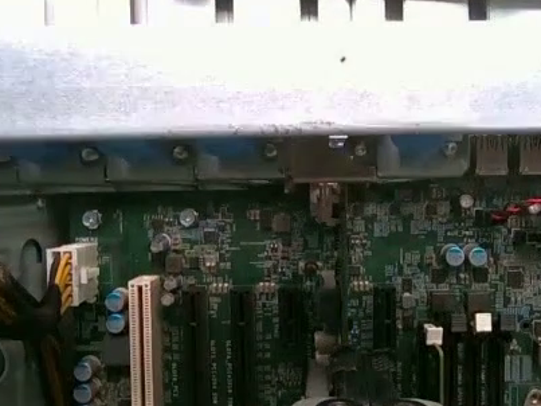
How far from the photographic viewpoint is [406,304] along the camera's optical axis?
0.224 m

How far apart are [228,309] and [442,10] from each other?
16.7 centimetres

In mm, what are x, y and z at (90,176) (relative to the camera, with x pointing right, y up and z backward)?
(-41, 6, -126)

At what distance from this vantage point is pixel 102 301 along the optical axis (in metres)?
0.238

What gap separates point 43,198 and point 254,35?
0.584 feet

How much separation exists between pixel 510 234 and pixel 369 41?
6.83 inches

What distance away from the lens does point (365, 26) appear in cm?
7.8

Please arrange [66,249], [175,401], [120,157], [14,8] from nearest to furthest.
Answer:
[120,157] → [66,249] → [175,401] → [14,8]

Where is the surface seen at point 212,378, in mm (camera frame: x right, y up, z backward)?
(-25, -77, -235)

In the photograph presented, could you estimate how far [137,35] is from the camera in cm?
8.1

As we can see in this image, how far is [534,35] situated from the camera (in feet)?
0.246

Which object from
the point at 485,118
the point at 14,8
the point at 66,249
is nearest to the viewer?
the point at 485,118

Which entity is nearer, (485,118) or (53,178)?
(485,118)

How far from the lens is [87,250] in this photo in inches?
8.97

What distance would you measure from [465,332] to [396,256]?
0.043 metres

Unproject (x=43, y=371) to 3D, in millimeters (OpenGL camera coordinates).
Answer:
(-92, -69, -227)

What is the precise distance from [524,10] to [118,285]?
0.221 meters

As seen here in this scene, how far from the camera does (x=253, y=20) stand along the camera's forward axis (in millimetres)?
247

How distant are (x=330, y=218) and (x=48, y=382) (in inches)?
5.30

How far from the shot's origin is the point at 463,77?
7.6 centimetres

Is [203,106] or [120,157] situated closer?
[203,106]

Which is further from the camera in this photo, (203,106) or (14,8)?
(14,8)

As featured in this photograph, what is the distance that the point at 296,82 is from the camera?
0.079 metres
